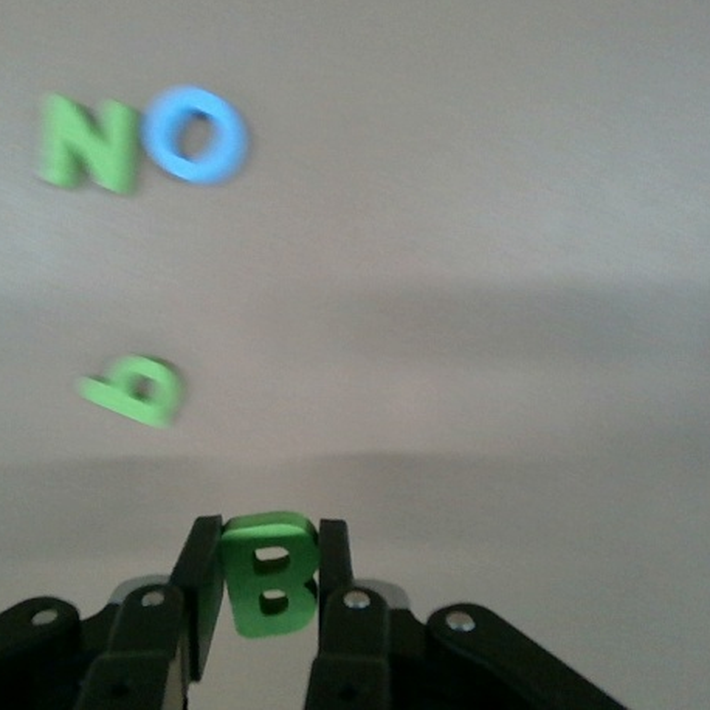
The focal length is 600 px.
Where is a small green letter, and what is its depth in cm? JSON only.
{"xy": [273, 589], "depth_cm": 14.7}
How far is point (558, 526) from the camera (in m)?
0.245
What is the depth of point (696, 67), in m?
0.225
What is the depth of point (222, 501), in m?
0.239
